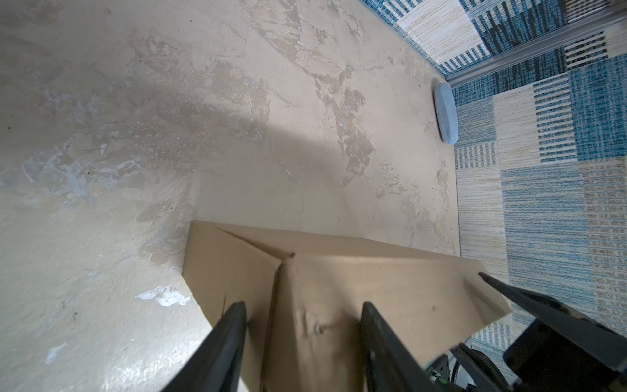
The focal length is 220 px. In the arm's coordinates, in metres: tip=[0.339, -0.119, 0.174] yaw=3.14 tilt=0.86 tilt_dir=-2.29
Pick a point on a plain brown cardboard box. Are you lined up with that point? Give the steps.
Plain brown cardboard box: at (339, 288)
Going straight down, the gripper lands at: (298, 315)
Gap right in the picture ~ 0.015 m
Gap up in the picture ~ 0.010 m
Picture right, in the arm's axes = (cos(yaw), sin(yaw)) = (cos(3.14), sin(3.14)) = (-1.000, 0.002)
Picture up, in the arm's axes = (-sin(yaw), cos(yaw)) = (-0.002, -1.000)
Move = gap right * picture right + gap up * picture up = 0.015 * (-1.000, 0.002) + 0.010 * (-0.002, -1.000) = (-0.015, -0.010) m
Goal = tip + move = (0.339, -0.119) + (-0.015, -0.010) = (0.324, -0.129) m
Distance to move = sqrt((-0.015)**2 + (-0.010)**2) = 0.018 m
Lined up (within 0.02 m)? 0.018 < 0.02, so yes
